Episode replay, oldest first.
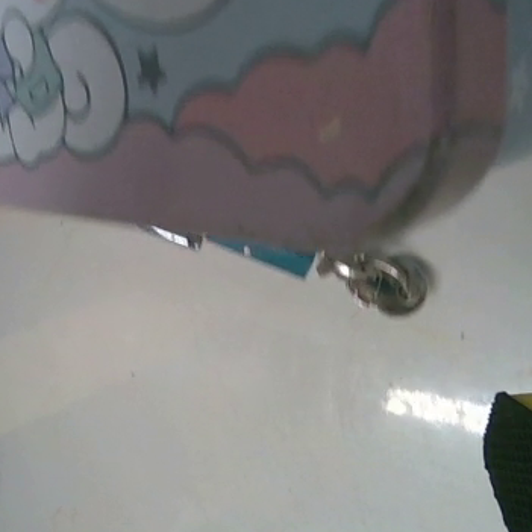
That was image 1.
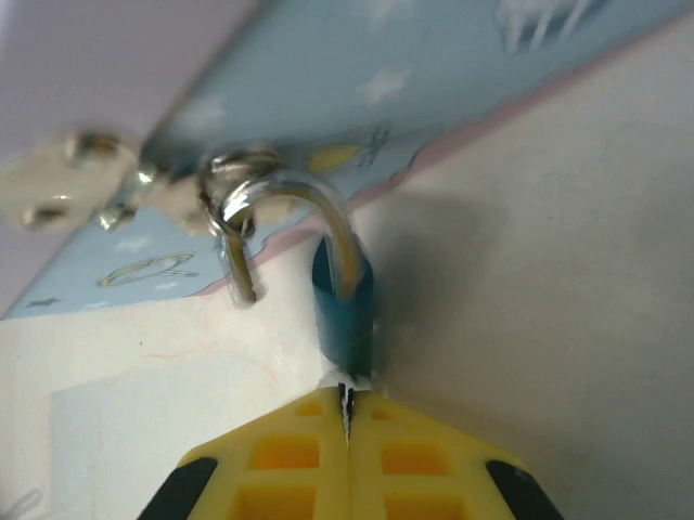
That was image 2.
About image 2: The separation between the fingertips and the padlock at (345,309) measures 2.6 cm.
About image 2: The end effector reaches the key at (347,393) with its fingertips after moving 0.1 cm to the left, 0.8 cm up and 0.3 cm back.
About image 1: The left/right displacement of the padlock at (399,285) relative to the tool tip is 4.7 cm to the right.
